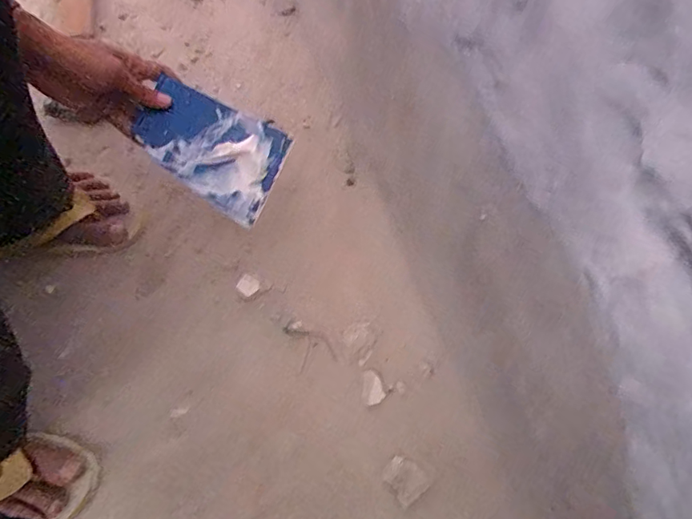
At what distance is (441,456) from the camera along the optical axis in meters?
0.499

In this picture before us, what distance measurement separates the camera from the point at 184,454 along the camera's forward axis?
0.491 meters

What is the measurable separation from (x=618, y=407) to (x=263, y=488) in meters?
0.342

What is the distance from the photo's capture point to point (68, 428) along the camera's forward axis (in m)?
0.477

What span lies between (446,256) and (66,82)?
40.0 cm

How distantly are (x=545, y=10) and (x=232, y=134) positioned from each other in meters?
0.321

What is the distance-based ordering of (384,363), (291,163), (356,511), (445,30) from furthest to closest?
1. (291,163)
2. (384,363)
3. (356,511)
4. (445,30)

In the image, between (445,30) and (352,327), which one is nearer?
(445,30)

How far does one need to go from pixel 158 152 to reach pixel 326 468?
35.9 cm

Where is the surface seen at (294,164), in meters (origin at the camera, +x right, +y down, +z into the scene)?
(-0.068, -0.125, 0.639)

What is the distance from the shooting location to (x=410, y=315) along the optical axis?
1.785 ft

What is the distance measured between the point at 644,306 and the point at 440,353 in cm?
29.7

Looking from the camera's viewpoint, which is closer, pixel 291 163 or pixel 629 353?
pixel 629 353

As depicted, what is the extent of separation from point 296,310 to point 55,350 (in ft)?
0.833

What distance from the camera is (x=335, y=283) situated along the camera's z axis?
1.850 ft

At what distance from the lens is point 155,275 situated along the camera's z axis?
554 mm

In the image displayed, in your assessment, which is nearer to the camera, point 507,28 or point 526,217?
point 507,28

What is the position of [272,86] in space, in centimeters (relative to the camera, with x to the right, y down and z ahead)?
(-10.2, -24.2, 67.6)

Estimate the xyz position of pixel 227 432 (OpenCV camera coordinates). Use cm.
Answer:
(-12.4, 18.1, 50.6)

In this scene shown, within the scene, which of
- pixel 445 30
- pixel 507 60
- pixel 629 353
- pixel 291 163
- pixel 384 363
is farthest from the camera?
pixel 291 163

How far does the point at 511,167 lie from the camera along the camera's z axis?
0.327 m

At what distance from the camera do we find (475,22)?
31.9cm

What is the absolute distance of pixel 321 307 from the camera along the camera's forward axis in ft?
1.816
